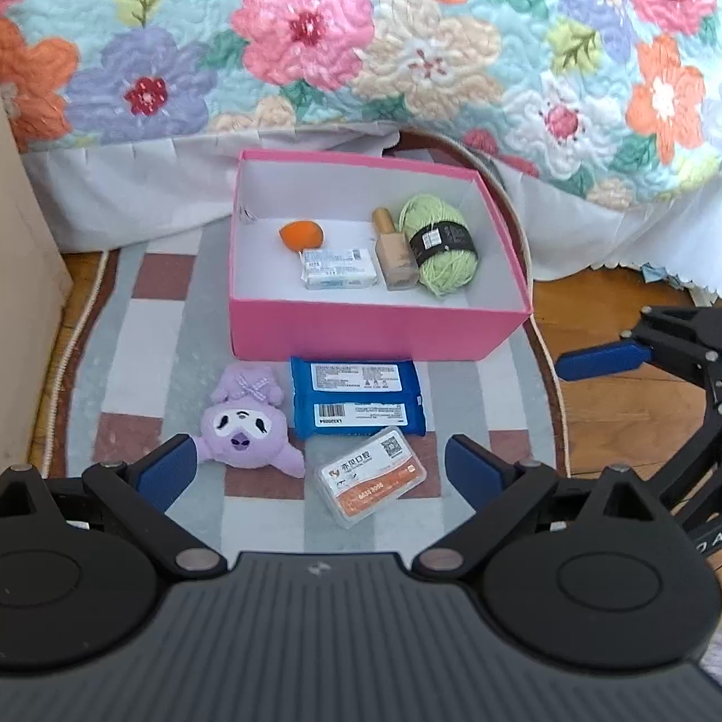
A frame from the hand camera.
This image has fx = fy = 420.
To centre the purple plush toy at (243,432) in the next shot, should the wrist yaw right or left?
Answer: left
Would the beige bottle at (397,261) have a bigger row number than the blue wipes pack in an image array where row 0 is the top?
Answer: no
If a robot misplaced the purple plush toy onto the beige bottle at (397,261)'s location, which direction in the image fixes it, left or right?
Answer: left
